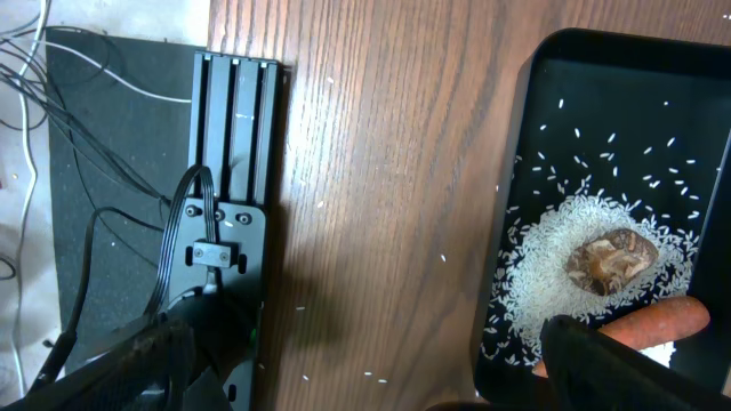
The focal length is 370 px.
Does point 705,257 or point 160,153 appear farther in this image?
point 160,153

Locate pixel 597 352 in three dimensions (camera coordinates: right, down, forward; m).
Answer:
(0.047, 0.030, 0.075)

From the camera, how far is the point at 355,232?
0.299 metres

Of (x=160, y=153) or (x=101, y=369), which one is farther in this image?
(x=160, y=153)

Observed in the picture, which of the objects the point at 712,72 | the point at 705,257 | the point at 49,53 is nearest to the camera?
the point at 712,72

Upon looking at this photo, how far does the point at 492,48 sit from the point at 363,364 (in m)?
0.276

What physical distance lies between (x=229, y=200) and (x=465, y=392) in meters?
0.257

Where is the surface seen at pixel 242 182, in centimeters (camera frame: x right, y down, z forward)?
(-9.3, -1.8, 27.2)

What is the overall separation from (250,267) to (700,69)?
35.5 centimetres

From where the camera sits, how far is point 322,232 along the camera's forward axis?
300mm

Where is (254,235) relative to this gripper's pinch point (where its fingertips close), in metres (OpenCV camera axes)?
(-0.082, -0.012, 0.174)

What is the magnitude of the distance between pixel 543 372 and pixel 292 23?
1.126 ft

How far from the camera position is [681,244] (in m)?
0.293

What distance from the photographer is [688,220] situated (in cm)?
28.9

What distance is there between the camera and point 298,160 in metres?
0.290

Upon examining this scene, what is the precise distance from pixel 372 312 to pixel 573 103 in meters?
0.226

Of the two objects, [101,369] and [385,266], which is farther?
[385,266]

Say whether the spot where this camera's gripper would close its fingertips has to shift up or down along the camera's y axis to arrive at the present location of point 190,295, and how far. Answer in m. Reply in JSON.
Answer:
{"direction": "down", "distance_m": 0.032}

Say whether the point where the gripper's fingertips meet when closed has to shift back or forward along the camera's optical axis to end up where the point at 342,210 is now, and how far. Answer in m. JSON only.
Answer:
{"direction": "forward", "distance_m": 0.201}

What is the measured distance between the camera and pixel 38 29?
0.754 metres

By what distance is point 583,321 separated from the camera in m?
0.306

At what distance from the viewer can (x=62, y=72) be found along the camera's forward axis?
0.770m

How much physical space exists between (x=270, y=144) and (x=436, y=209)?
13.7 cm

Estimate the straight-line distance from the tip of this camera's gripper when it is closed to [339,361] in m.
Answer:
0.248

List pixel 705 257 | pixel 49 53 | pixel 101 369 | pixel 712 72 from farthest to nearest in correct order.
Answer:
1. pixel 49 53
2. pixel 705 257
3. pixel 712 72
4. pixel 101 369

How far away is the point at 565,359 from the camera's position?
0.084 metres

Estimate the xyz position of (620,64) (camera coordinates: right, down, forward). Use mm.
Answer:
(183, -103, 266)
